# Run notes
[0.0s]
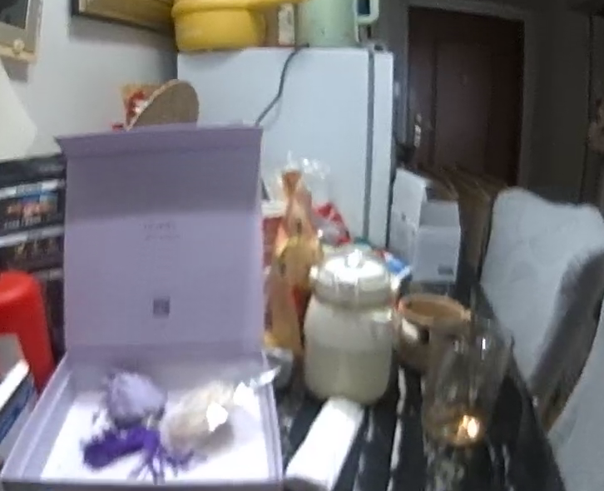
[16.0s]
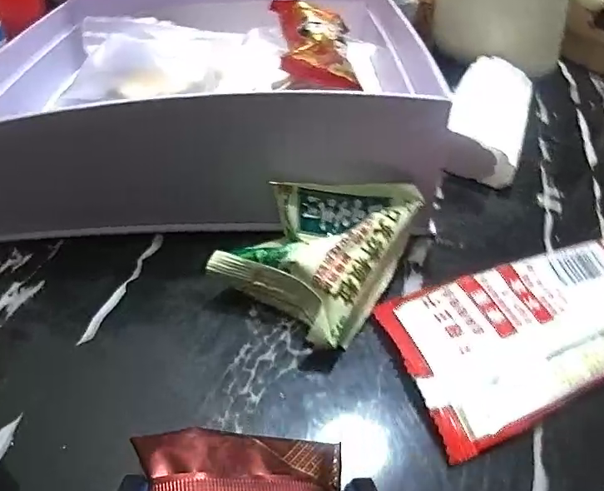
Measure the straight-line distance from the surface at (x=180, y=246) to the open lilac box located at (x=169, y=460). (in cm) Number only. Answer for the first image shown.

23.0

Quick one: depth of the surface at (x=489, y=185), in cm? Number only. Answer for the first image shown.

147.5

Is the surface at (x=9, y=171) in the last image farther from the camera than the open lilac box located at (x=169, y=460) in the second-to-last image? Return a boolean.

false

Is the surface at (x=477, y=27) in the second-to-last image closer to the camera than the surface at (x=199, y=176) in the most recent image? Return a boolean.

false

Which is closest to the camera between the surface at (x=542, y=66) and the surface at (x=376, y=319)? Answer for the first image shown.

surface at (x=376, y=319)

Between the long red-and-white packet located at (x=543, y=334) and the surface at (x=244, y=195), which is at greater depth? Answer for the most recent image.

surface at (x=244, y=195)

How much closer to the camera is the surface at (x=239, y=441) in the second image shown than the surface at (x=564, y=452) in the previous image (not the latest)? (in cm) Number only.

37.0

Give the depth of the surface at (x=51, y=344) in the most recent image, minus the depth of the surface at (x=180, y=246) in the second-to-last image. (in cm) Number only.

-39.1

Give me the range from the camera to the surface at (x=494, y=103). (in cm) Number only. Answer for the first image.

372.6

